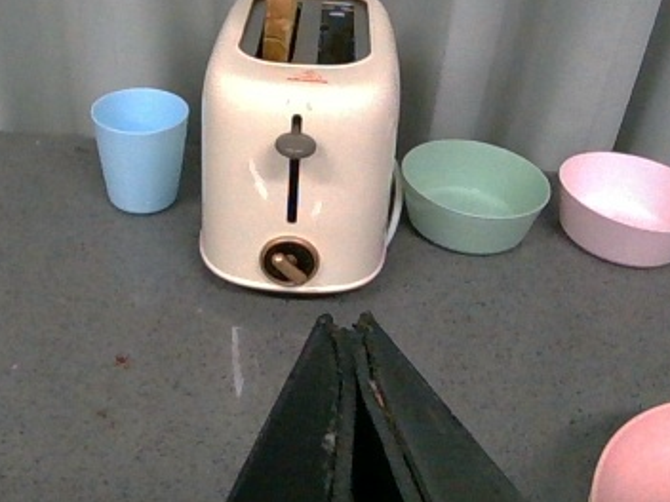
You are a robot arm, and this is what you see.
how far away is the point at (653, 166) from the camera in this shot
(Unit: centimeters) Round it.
68 centimeters

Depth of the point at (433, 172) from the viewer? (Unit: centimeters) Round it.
69 centimeters

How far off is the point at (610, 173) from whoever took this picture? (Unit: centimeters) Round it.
69 centimeters

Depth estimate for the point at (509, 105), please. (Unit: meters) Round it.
0.73 meters

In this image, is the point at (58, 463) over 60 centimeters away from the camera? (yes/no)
No

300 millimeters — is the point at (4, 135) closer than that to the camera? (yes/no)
No

